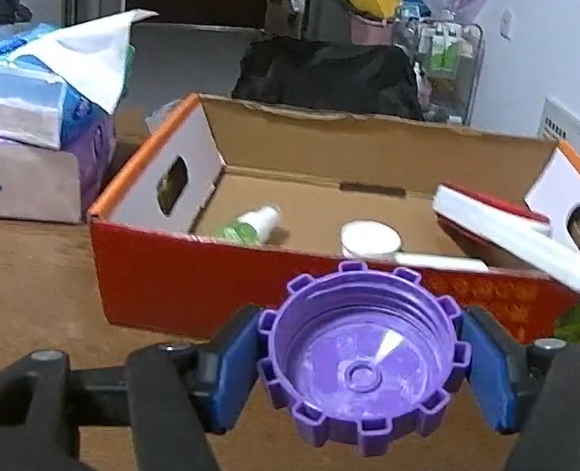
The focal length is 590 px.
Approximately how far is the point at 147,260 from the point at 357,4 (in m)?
2.48

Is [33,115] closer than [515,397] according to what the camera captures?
No

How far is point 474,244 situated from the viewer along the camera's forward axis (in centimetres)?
44.4

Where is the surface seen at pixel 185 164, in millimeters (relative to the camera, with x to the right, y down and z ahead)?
(-80, -53, 442)

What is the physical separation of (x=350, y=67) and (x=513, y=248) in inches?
50.01

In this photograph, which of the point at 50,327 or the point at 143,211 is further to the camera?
the point at 143,211

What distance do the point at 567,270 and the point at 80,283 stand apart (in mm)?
291

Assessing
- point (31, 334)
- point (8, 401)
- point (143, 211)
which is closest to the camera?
point (8, 401)

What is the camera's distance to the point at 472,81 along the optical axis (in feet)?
6.50

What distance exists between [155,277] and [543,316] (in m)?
0.21

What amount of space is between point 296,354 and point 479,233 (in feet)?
0.87

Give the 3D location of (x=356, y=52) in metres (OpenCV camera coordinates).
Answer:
(0.173, -0.490, 1.525)

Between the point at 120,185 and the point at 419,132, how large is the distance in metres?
0.27

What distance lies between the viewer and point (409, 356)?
148 millimetres

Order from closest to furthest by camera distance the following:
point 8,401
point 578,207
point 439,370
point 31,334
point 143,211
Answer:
1. point 8,401
2. point 439,370
3. point 31,334
4. point 143,211
5. point 578,207

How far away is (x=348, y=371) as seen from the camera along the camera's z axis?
147 mm

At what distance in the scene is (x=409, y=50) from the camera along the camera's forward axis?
1978 millimetres

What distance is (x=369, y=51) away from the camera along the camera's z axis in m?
1.52

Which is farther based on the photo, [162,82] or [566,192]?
[162,82]

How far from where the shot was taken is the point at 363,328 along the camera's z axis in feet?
0.51

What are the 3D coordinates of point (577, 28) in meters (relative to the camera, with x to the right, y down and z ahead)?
(0.725, -0.520, 1.307)

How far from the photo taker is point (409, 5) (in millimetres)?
2159

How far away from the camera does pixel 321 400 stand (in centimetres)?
14.1
